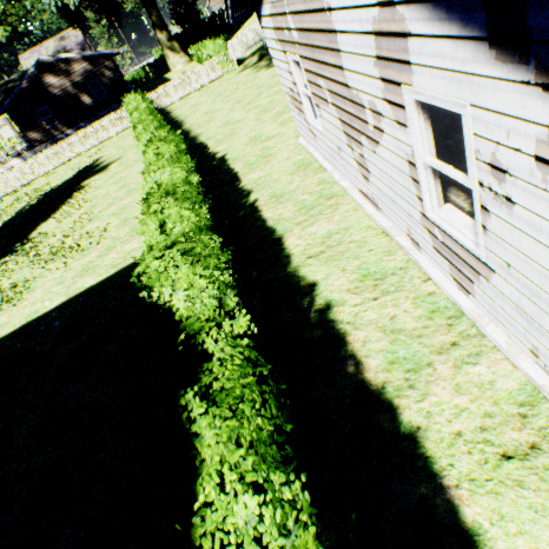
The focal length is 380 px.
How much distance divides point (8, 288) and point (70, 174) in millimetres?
12737

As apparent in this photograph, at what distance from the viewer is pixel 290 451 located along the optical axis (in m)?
2.69

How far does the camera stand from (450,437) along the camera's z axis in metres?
3.81

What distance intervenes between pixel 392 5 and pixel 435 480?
4.20m

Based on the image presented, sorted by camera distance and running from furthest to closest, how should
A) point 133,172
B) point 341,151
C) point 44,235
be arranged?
point 133,172 > point 44,235 > point 341,151

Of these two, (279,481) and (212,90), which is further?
(212,90)

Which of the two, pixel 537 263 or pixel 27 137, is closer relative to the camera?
pixel 537 263

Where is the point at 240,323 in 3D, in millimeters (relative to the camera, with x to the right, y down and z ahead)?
(-325, 449, 3532)

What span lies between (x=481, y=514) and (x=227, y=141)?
43.4 feet

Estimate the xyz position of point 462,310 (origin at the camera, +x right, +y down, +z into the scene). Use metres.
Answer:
(2.22, 0.41, 4.68)

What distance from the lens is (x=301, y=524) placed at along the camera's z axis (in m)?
2.03

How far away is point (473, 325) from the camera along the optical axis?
460cm

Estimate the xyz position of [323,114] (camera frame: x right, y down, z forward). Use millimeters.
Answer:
(915, -3071, 7174)

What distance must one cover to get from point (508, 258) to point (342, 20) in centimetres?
322

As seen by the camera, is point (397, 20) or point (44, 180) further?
point (44, 180)

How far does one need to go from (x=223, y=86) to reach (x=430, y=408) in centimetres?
2416

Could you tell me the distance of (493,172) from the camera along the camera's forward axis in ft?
9.90

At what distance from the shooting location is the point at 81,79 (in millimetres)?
30708

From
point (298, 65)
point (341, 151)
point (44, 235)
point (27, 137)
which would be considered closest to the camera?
point (341, 151)

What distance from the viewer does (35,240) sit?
1417 centimetres

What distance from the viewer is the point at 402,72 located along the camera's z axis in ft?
11.8

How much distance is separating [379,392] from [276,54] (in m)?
8.02

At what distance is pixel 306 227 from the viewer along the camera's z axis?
7.50m
